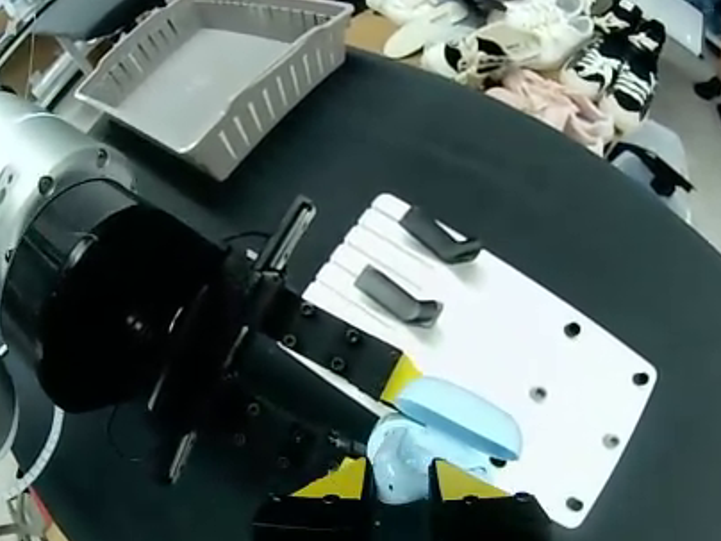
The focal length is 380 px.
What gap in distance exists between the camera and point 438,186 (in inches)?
13.35

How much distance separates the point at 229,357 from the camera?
0.458 ft

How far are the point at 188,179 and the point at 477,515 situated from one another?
1.359 ft

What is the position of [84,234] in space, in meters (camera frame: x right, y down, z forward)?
(-0.070, -0.011, 0.076)

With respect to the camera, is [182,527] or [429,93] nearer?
[182,527]

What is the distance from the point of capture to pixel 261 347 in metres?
0.305

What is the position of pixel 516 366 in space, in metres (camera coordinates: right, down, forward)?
(0.121, 0.074, 0.268)

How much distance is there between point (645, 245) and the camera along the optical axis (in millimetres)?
296

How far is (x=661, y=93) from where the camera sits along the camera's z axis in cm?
130.3

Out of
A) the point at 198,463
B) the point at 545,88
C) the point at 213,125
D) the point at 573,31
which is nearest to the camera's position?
the point at 198,463

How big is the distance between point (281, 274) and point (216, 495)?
0.243 m

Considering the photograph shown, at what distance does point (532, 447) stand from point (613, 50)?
86.1 cm

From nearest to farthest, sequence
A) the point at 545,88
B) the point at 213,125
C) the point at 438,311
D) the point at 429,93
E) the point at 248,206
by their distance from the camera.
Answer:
the point at 438,311 < the point at 213,125 < the point at 248,206 < the point at 429,93 < the point at 545,88

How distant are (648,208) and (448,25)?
0.646 metres

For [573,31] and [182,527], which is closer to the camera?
[182,527]

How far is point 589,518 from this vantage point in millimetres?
220

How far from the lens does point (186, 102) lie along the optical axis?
43.7 cm

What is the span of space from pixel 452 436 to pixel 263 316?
0.267 ft

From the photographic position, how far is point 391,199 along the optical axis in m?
0.330

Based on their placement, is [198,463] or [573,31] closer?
[198,463]

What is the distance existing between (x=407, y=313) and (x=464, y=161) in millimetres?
171

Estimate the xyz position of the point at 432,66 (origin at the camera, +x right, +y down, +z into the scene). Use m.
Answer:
(0.132, -0.414, 0.669)

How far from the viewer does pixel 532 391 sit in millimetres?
259
